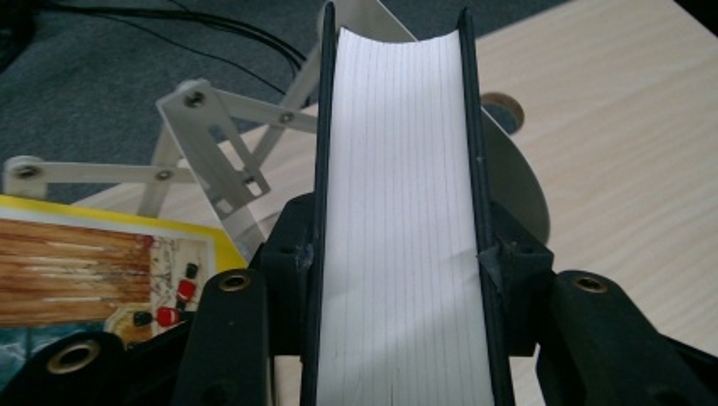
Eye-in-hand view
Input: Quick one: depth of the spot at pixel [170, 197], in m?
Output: 0.312 meters
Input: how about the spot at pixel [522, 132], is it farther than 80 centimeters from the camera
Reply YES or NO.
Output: NO
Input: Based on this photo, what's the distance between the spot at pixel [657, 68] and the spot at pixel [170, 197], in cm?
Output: 46.7 centimeters
